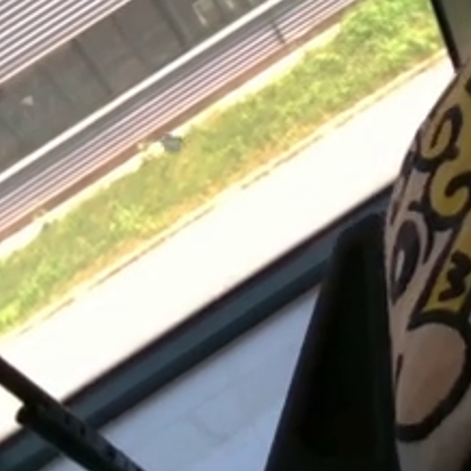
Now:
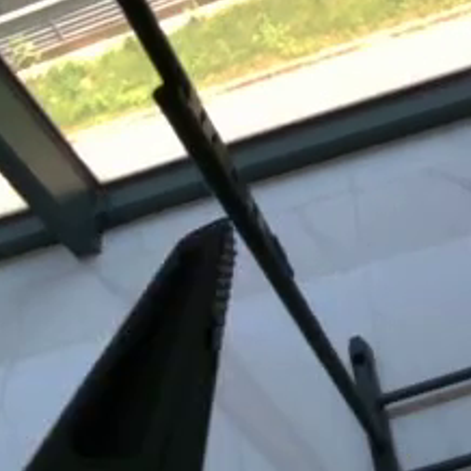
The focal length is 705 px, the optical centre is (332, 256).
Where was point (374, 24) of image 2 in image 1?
[222, 182]
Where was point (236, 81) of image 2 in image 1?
[104, 272]
